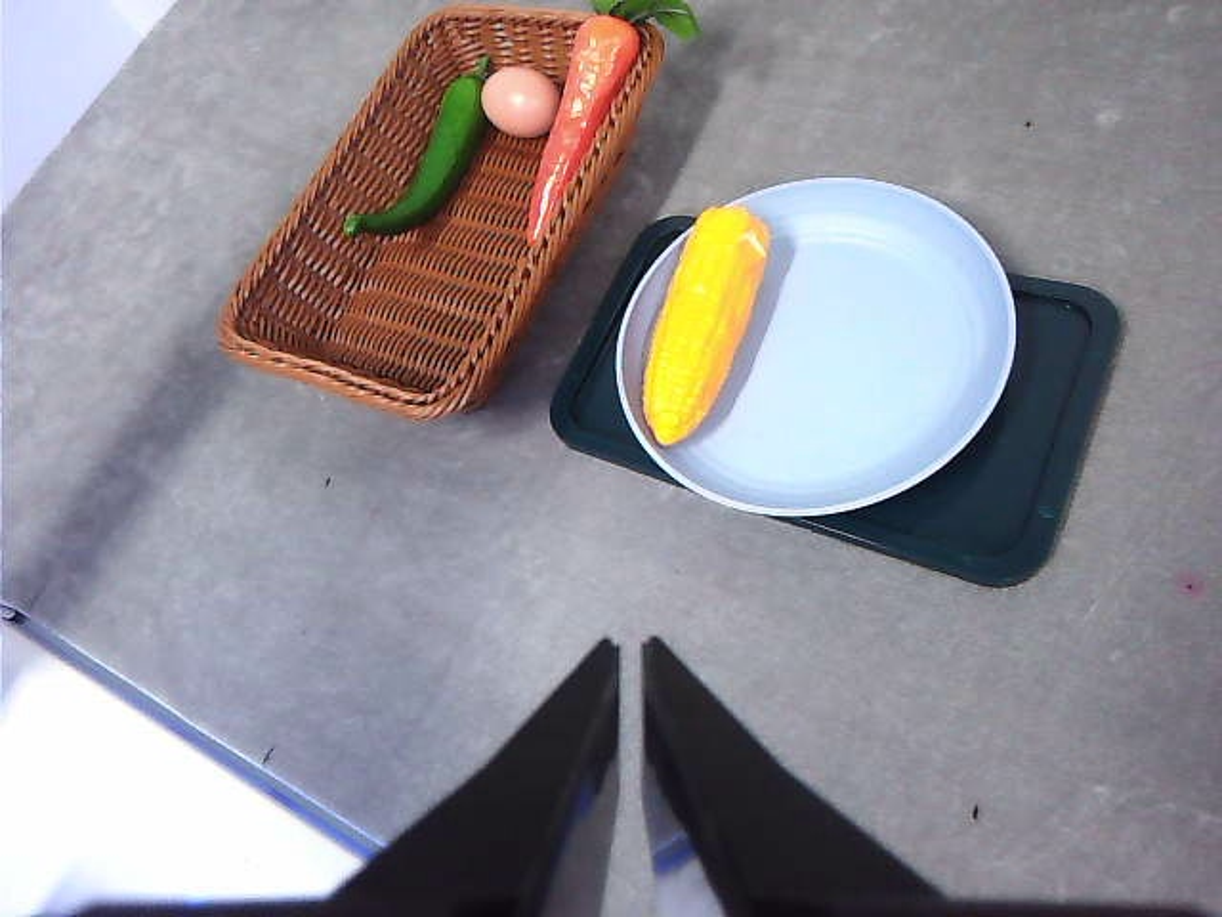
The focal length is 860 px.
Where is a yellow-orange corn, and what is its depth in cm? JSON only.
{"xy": [705, 319], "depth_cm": 43.7}
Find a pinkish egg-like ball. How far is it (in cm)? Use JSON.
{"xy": [520, 100], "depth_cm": 55.4}
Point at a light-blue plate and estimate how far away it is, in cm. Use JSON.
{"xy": [879, 344], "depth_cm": 44.7}
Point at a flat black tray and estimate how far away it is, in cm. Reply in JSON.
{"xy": [1039, 490], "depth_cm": 39.4}
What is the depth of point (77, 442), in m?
0.606
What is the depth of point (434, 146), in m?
0.568
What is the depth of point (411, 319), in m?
0.544
